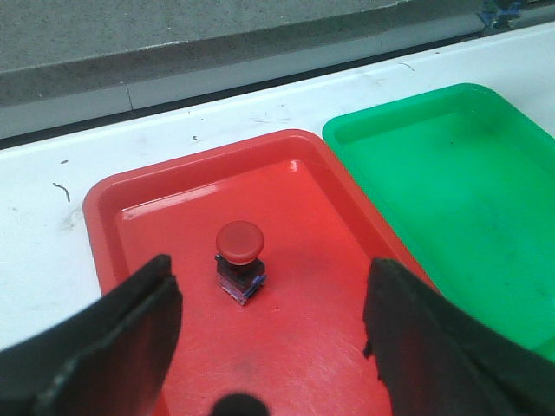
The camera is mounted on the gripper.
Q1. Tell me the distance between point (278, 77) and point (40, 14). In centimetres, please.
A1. Approximately 30.2cm.

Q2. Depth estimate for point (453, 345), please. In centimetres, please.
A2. 7.5cm from the camera.

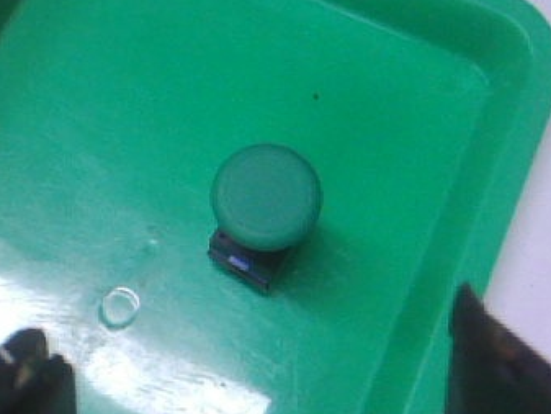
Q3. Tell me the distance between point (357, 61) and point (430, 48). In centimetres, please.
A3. Approximately 3.5cm.

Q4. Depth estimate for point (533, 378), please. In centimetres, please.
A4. 9.4cm from the camera.

